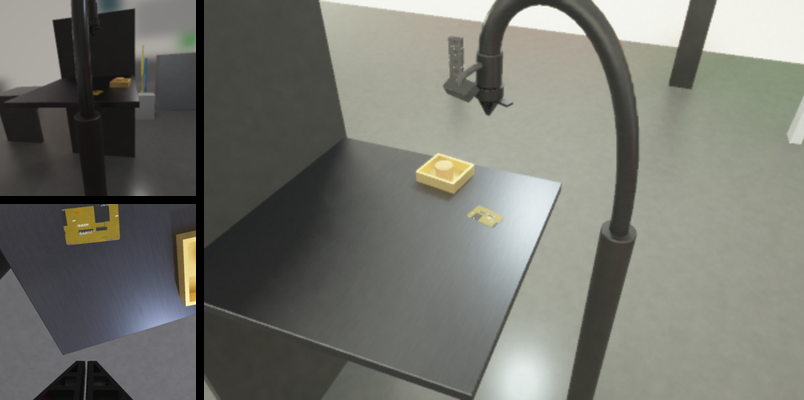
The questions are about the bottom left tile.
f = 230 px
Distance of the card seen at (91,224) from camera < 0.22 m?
nope
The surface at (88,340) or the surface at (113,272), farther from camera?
the surface at (88,340)
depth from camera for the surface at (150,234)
0.363 m
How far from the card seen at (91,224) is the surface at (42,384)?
1.697 m
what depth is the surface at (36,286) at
0.404 m
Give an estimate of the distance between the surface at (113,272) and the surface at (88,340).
0.153 m
